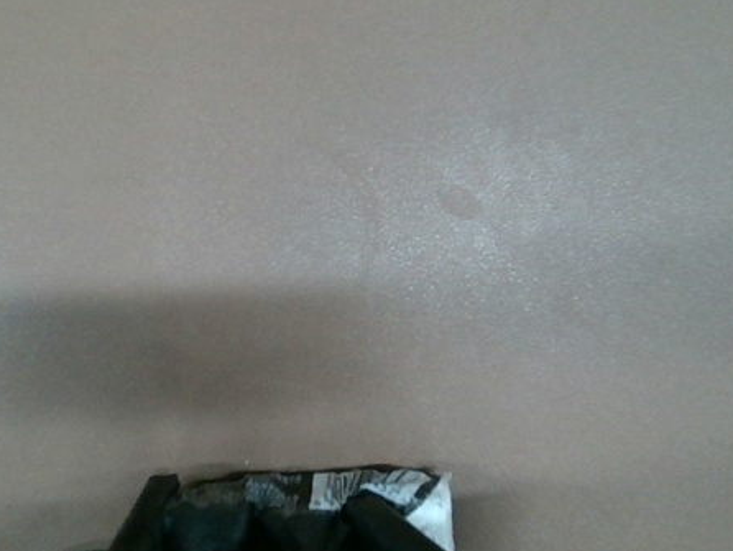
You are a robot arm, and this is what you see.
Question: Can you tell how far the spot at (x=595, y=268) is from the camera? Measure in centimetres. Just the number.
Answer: 16.3

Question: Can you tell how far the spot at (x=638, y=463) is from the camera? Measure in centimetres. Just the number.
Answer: 16.4

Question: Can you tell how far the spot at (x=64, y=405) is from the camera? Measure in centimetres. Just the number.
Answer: 15.2

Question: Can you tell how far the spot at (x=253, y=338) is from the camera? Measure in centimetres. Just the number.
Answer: 15.6

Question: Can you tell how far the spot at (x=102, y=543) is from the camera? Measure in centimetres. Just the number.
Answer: 15.3

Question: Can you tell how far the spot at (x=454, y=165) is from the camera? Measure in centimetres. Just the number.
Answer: 16.0

